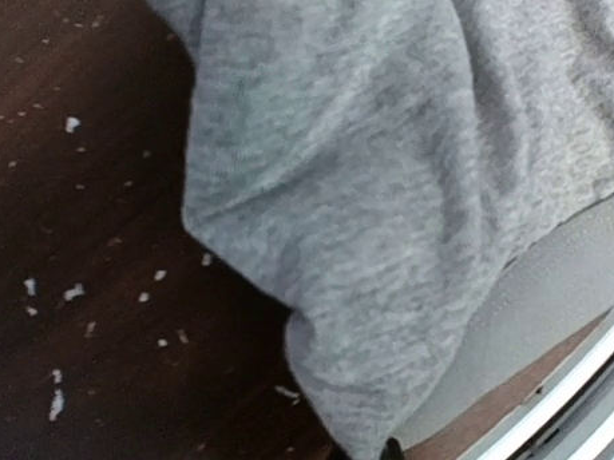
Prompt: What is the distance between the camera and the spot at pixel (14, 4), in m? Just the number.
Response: 0.123

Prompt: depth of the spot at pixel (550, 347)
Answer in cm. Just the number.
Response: 12.3

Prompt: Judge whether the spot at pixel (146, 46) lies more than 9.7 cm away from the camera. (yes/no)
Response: yes

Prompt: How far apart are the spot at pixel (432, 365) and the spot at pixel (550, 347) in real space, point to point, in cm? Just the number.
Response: 5.2

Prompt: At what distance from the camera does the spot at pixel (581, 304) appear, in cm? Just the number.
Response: 12.2

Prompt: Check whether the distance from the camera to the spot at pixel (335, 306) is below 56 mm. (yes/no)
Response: no

